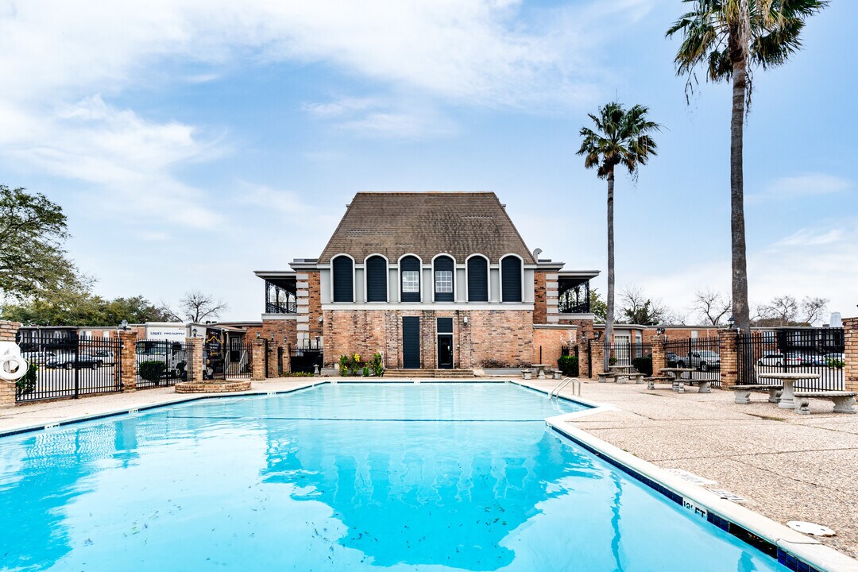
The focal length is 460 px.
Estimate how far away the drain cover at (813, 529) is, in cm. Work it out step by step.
Endpoints: (786, 523), (835, 534)
True span ≈ 40.7 cm
Apparent span = √((835 − 786)² + (534 − 523)²) = 50 px
Distance from the camera = focal length × true span / apparent span = 460 × 40.7 / 50 = 374.4 cm
